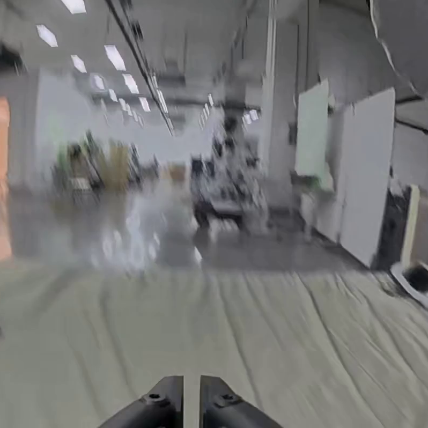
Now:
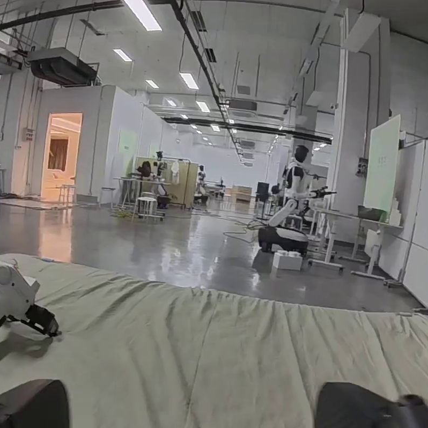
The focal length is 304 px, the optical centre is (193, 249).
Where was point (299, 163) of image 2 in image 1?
[229, 134]
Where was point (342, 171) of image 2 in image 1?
[273, 140]
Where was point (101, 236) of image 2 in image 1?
[38, 227]
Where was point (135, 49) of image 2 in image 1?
[60, 30]
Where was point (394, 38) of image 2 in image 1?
[323, 6]
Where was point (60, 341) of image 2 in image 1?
[1, 338]
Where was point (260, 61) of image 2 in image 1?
[188, 35]
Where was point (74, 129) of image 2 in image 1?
[1, 118]
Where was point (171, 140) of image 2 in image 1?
[101, 120]
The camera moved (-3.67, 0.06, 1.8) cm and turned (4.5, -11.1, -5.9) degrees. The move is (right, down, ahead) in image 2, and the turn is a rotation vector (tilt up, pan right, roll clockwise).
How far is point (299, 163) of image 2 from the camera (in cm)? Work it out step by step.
Same point in image 1: (229, 134)
Lens distortion: too large to triangulate
Estimated depth ~ 390.7 cm
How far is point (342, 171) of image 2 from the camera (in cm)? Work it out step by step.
Same point in image 1: (273, 140)
Lens distortion: too large to triangulate
Estimated depth ~ 521.1 cm
